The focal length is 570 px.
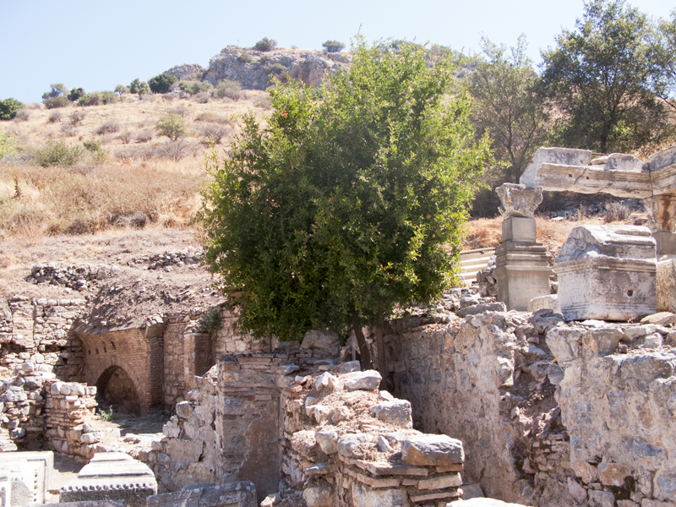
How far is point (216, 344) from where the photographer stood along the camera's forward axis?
14.3 m

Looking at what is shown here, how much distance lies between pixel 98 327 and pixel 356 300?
1159 cm

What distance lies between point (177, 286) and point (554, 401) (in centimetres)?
1307

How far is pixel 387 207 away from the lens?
296 inches

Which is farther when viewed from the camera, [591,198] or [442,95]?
[591,198]

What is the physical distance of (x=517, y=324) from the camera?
6184 millimetres

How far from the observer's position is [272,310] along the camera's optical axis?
8164 millimetres

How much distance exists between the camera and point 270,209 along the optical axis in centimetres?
846

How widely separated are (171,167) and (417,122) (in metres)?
22.4

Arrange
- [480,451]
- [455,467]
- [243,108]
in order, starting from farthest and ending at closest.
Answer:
1. [243,108]
2. [480,451]
3. [455,467]

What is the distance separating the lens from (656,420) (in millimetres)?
3715

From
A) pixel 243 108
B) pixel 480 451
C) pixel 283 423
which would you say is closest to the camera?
pixel 480 451

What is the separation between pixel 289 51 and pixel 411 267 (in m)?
67.9

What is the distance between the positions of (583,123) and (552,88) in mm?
2104

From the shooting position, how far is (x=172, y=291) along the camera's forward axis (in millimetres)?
16375

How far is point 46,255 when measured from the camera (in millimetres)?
19344

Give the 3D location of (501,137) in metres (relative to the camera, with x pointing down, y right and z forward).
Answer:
(-4.58, 6.44, 22.28)

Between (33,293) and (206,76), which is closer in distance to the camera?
(33,293)

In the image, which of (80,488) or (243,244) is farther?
(243,244)

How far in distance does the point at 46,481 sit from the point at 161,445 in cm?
176

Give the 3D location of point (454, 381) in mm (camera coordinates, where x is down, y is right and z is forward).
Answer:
(1518, 1378, 6703)

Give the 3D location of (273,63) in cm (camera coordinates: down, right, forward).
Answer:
(-2152, -733, 6412)

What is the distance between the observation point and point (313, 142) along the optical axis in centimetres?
789
